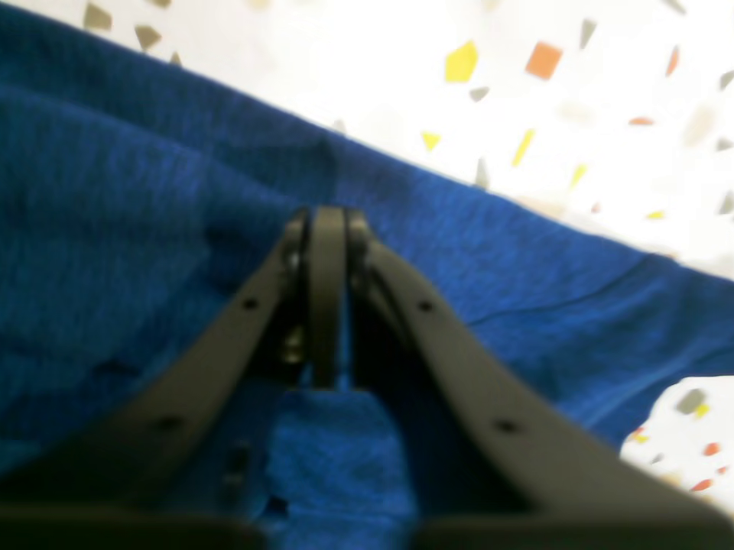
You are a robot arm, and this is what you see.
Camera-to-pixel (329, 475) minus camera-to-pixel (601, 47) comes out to 30 mm.
